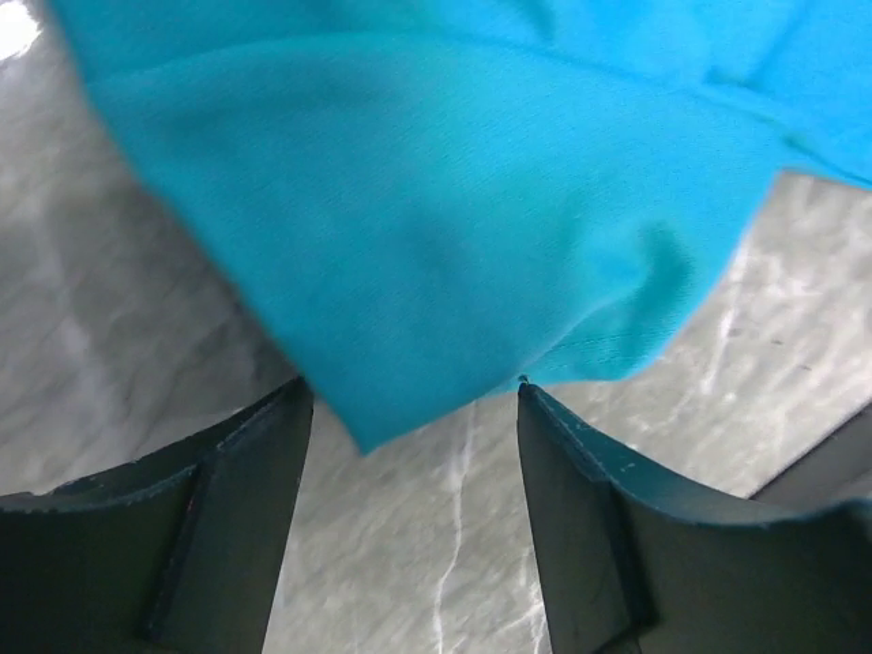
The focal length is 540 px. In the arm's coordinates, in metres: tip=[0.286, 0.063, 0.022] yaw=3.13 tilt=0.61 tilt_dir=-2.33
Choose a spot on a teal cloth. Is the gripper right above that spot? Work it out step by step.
Teal cloth: pixel (455, 196)
Where the gripper would land: (412, 393)
Offset right in the picture ≈ 0.008 m
Offset up in the picture ≈ 0.055 m
Picture right, in the arm's axes = (cos(yaw), sin(yaw)) = (cos(3.13), sin(3.13)) = (-1.000, 0.012)
Picture up, in the arm's axes = (-sin(yaw), cos(yaw)) = (-0.012, -1.000)
Move = offset right × picture right + offset up × picture up = 0.008 × (-1.000, 0.012) + 0.055 × (-0.012, -1.000) = (-0.009, -0.055) m
Goal = tip + move = (0.286, 0.063) + (-0.009, -0.055) = (0.277, 0.008) m
Length of the move = √((-0.009)² + (-0.055)²) = 0.056 m
Lined up (within 0.02 m)? 0.056 ≥ 0.02, so no
